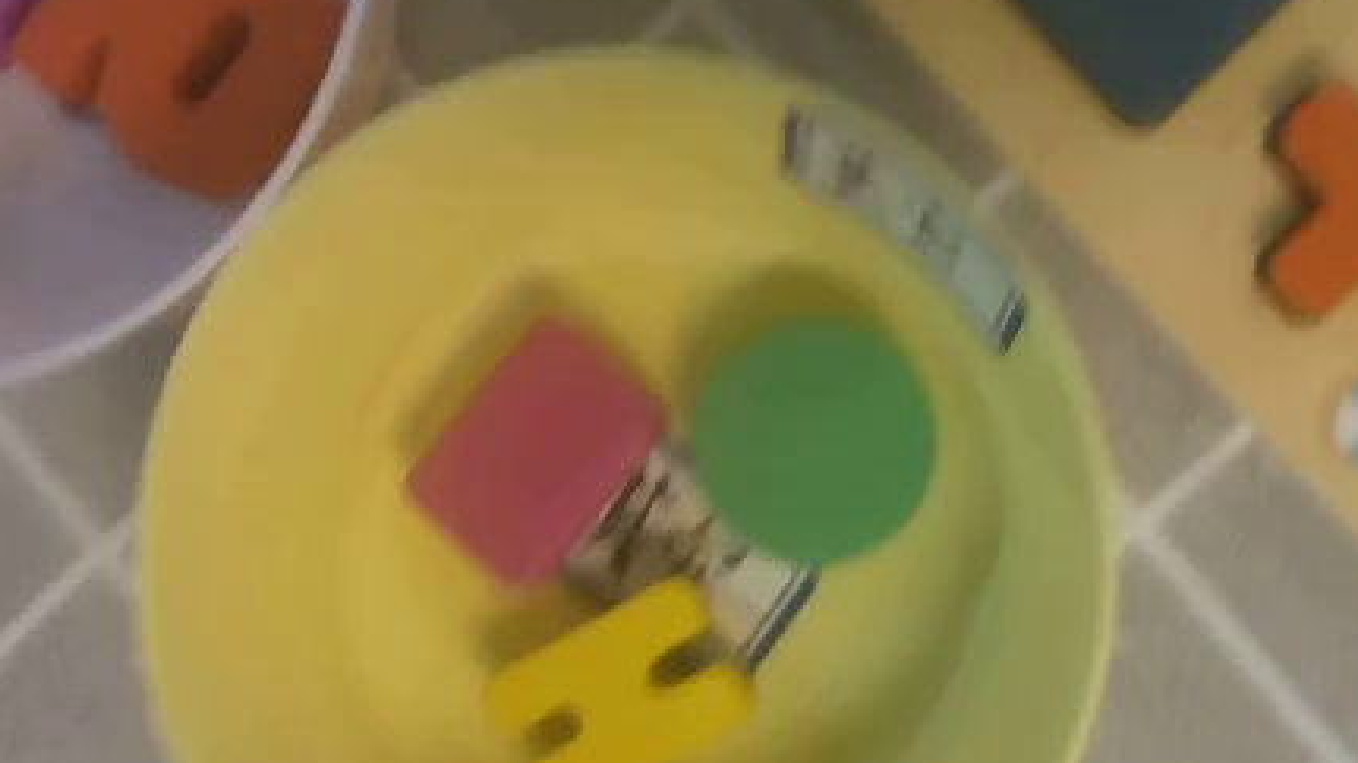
If something is placed just right of the green disc in the picture, is it on the side of the green disc that faces the pink square?
[A] yes
[B] no
-> B
Which side of the green disc, left or right, should a spoon go if it must sit between the green disc and the pink square in the picture?
[A] right
[B] left
-> B
